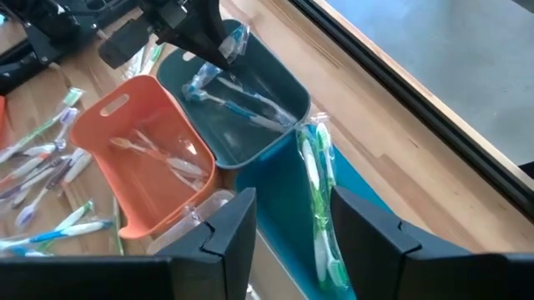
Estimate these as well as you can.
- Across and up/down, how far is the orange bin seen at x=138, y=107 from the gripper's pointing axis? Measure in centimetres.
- left 21.9 cm; down 2.8 cm
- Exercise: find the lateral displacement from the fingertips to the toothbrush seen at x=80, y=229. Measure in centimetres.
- left 29.6 cm
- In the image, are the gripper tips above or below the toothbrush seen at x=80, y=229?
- above
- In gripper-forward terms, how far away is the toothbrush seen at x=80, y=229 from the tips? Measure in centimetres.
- 23.5 cm
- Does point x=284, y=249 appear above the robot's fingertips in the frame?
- no
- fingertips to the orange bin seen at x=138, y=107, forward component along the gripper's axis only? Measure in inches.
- 12.5 in
